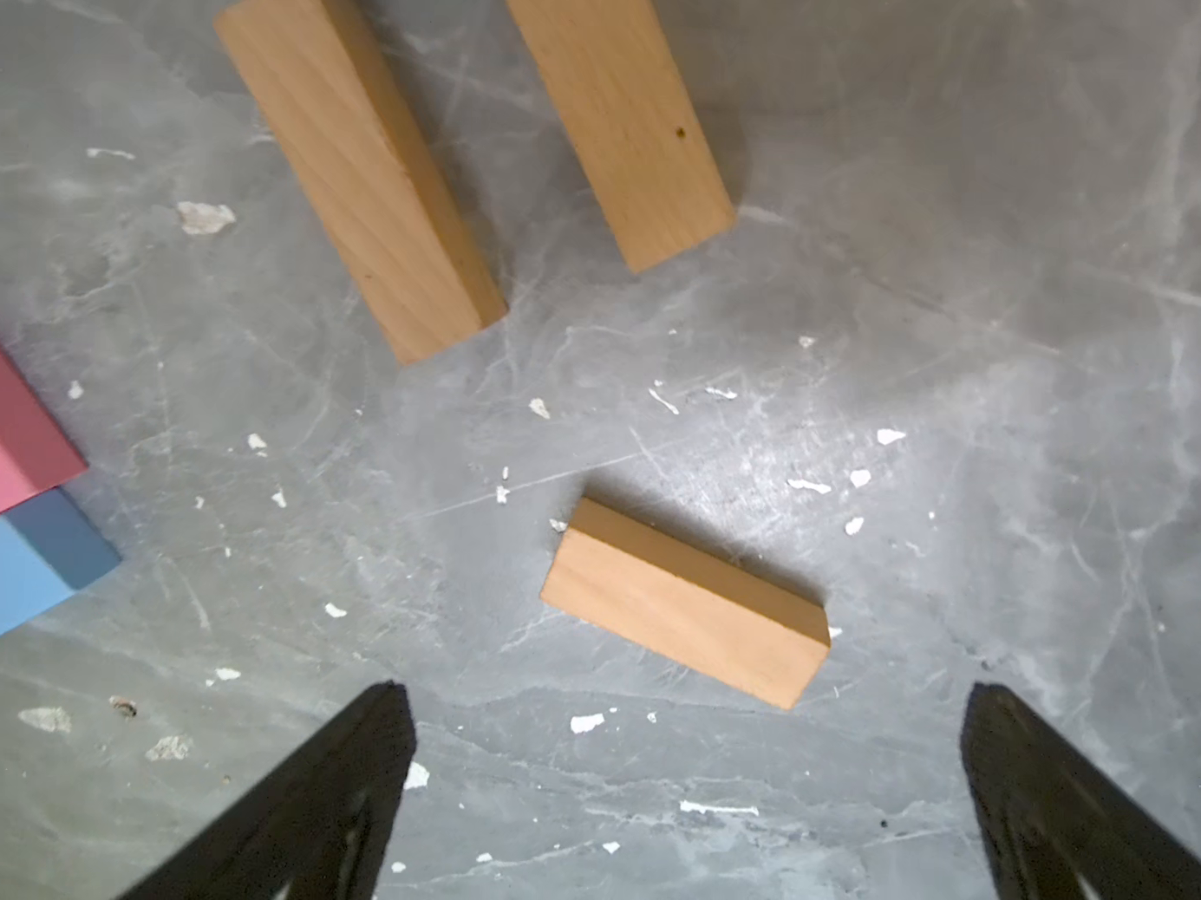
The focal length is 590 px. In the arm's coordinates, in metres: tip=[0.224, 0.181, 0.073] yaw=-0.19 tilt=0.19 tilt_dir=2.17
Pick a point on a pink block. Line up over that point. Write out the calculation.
Pink block: at (11, 464)
Where the gripper would land: (710, 496)
Gap right in the picture ≈ -0.195 m
Gap up in the picture ≈ 0.005 m
Picture right, in the arm's axes = (cos(yaw), sin(yaw)) = (cos(-0.19), sin(-0.19)) = (0.982, -0.189)
Picture up, in the arm's axes = (-sin(yaw), cos(yaw)) = (0.189, 0.982)
Move = gap right * picture right + gap up * picture up = -0.195 * (0.982, -0.189) + 0.005 * (0.189, 0.982) = (-0.191, 0.042) m
Target = tip + move = (0.224, 0.181) + (-0.191, 0.042) = (0.033, 0.223) m
Distance to move = sqrt((-0.191)^2 + 0.042^2) = 0.196 m
Lined up before moving (within 0.02 m)? 0.196 >= 0.02, so no
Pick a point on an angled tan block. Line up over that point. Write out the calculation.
Angled tan block: at (630, 580)
Where the gripper would land: (710, 496)
Gap right in the picture ≈ -0.019 m
Gap up in the picture ≈ -0.016 m
Picture right, in the arm's axes = (cos(yaw), sin(yaw)) = (cos(-0.19), sin(-0.19)) = (0.982, -0.189)
Picture up, in the arm's axes = (-sin(yaw), cos(yaw)) = (0.189, 0.982)
Move = gap right * picture right + gap up * picture up = -0.019 * (0.982, -0.189) + (-0.016) * (0.189, 0.982) = (-0.022, -0.012) m
Target = tip + move = (0.224, 0.181) + (-0.022, -0.012) = (0.202, 0.169) m
Distance to move = sqrt((-0.022)^2 + (-0.012)^2) = 0.025 m
Lined up before moving (within 0.02 m)? 0.025 >= 0.02, so no
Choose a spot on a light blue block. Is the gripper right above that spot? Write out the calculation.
Light blue block: at (35, 555)
Where the gripper would land: (710, 496)
Gap right in the picture ≈ -0.198 m
Gap up in the picture ≈ -0.023 m
Picture right, in the arm's axes = (cos(yaw), sin(yaw)) = (cos(-0.19), sin(-0.19)) = (0.982, -0.189)
Picture up, in the arm's axes = (-sin(yaw), cos(yaw)) = (0.189, 0.982)
Move = gap right * picture right + gap up * picture up = -0.198 * (0.982, -0.189) + (-0.023) * (0.189, 0.982) = (-0.199, 0.015) m
Target = tip + move = (0.224, 0.181) + (-0.199, 0.015) = (0.025, 0.196) m
Distance to move = sqrt((-0.199)^2 + 0.015^2) = 0.200 m
Lined up (within 0.02 m)? 0.200 >= 0.02, so no
